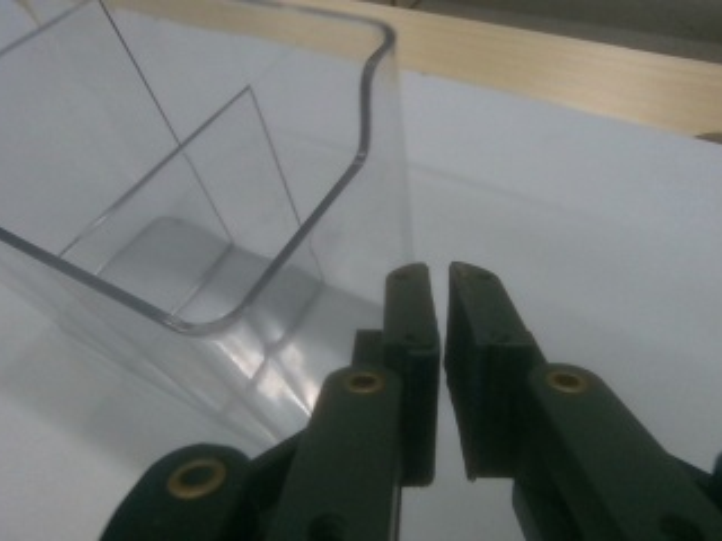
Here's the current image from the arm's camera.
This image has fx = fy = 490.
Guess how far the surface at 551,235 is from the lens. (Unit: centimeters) roughly 18.1 cm
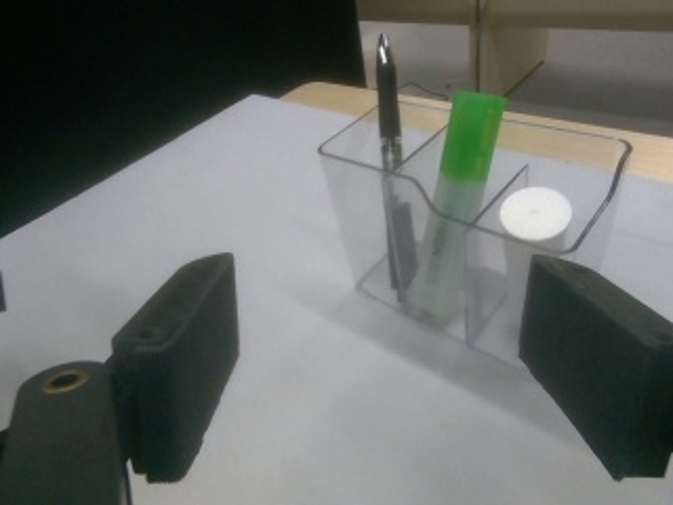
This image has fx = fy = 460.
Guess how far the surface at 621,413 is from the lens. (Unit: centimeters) roughly 7.1 cm
